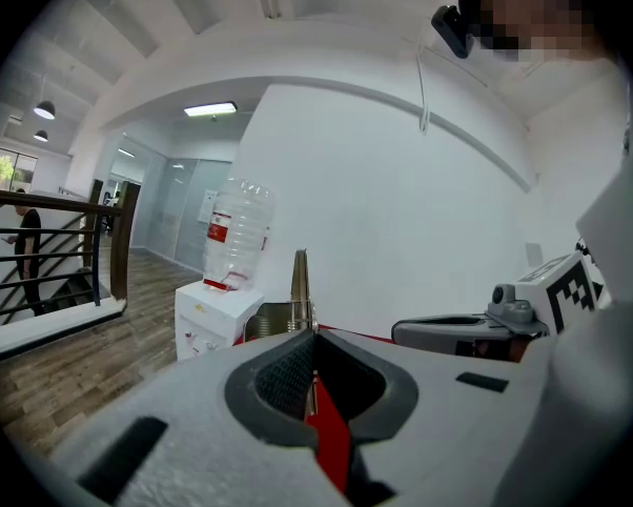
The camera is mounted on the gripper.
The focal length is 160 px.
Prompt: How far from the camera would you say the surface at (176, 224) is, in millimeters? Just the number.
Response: 2982

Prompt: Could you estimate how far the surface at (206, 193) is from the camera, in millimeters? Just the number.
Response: 2947

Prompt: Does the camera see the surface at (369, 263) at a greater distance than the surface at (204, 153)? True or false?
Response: false

